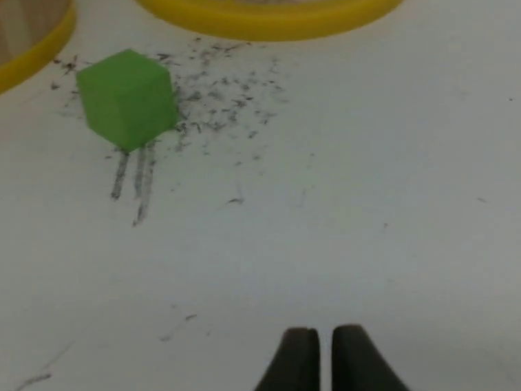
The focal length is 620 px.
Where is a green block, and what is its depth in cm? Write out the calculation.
Position in the image: (127, 93)
Opposite edges: (110, 56), (147, 143)
Size in pixels = √((147 - 110)² + (143 - 56)²) = 95 px
True size ≈ 4.9 cm
Distance = focal length · true size / size in pixels = 620 · 4.9 / 95 = 32.0 cm
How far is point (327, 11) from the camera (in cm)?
41.5
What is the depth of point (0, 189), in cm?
30.8
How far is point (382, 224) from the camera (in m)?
0.295
